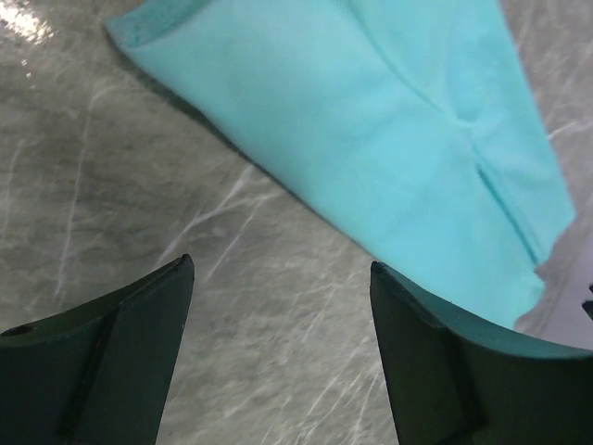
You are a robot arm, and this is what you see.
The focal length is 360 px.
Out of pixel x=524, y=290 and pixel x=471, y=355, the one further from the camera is pixel x=524, y=290.
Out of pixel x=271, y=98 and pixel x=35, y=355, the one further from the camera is pixel x=271, y=98.
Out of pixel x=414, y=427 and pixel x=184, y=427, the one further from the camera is pixel x=184, y=427.
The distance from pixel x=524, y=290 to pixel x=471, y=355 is fifty-six centimetres.
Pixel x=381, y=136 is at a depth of twenty-four centimetres.
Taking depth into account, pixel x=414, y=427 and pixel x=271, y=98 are fifteen centimetres apart.
